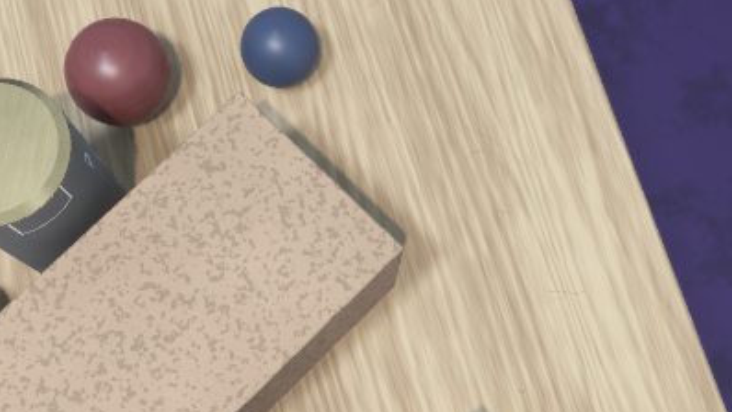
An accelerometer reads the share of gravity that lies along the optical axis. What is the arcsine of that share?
approx. 74°
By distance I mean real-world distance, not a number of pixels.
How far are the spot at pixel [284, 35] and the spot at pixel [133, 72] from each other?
approx. 3.1 inches
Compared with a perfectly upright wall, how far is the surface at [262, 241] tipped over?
approx. 90°
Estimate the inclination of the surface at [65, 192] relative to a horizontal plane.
approx. 89°
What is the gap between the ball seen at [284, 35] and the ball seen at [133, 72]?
approx. 1.5 inches
